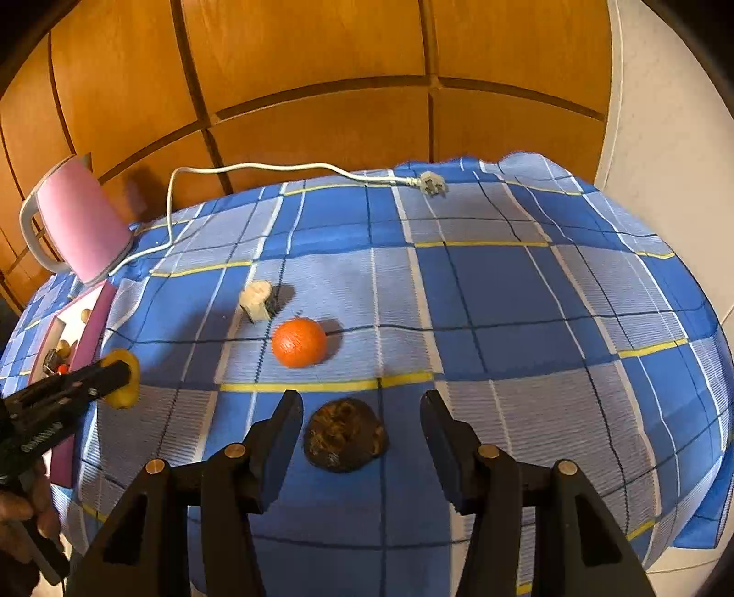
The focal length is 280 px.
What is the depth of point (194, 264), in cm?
31.1
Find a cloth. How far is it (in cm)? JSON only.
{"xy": [559, 328], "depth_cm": 19.9}
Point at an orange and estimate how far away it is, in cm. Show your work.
Location: (299, 340)
Opposite edges: (271, 342), (326, 342)
Apparent size = 326 - 271 = 55 px
Real size: about 3.9 cm
Depth = focal length * real size / apparent size = 280 * 3.9 / 55 = 19.9 cm
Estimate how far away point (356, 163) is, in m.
0.425
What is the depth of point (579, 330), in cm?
19.4
